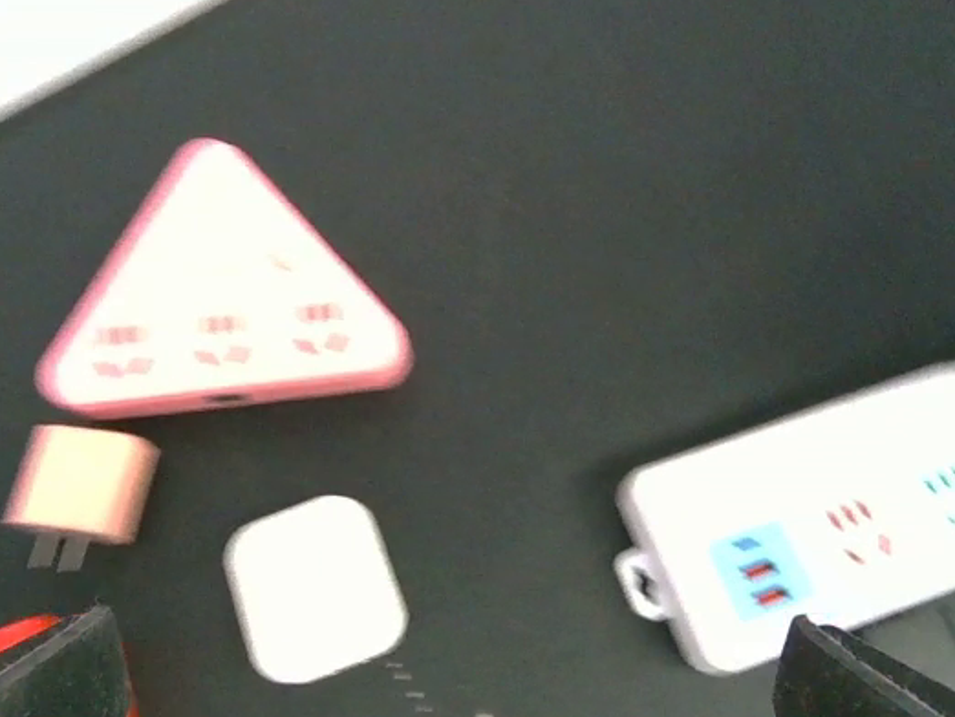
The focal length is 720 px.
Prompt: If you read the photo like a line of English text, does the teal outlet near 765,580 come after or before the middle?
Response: After.

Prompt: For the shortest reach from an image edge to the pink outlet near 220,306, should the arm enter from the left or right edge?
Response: Left.

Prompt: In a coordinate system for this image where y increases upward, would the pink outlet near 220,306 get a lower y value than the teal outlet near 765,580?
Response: No.

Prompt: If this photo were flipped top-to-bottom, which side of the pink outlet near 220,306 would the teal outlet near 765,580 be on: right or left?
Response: Right.

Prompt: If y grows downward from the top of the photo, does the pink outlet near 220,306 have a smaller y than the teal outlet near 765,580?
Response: Yes.

